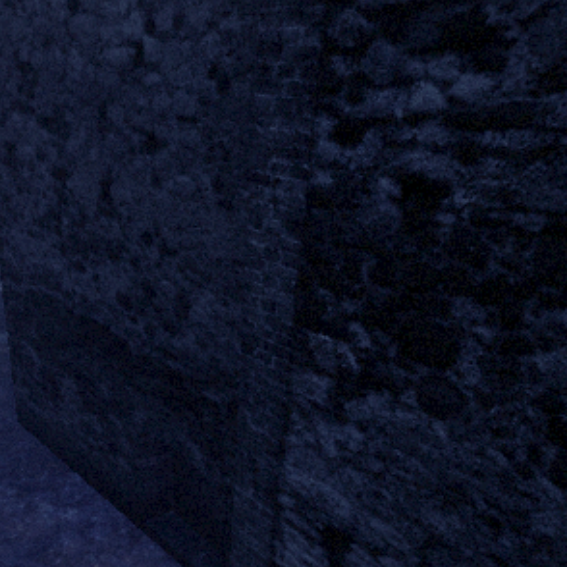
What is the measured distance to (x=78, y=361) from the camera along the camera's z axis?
732cm

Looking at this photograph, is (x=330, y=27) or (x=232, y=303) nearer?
(x=330, y=27)

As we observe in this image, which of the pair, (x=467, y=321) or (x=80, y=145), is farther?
(x=80, y=145)

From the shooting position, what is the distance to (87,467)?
25.3 ft

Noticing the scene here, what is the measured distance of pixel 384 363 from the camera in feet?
9.79

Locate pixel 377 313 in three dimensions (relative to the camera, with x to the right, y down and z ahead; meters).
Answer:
(0.45, 0.17, 2.99)

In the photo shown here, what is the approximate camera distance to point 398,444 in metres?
2.96

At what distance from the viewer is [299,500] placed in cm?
357

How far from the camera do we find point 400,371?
9.57 feet

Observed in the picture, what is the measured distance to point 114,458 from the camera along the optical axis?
7102 mm

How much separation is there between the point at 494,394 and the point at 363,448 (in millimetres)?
850

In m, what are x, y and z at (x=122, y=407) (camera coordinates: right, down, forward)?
(-1.78, 1.42, 6.73)

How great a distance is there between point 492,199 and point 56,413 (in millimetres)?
7103

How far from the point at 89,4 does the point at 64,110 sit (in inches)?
42.0

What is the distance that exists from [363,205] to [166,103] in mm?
2783

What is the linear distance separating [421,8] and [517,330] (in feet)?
4.36

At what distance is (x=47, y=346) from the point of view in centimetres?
790

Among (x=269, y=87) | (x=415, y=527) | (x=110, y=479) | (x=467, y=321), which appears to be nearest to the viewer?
(x=467, y=321)

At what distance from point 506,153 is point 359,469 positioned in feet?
5.55

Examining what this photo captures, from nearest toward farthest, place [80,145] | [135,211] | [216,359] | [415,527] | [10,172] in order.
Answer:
[415,527] < [216,359] < [135,211] < [80,145] < [10,172]

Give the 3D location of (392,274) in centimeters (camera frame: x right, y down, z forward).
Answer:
(51, -1, 291)

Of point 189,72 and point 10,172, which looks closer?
point 189,72

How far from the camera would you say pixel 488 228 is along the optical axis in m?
2.53
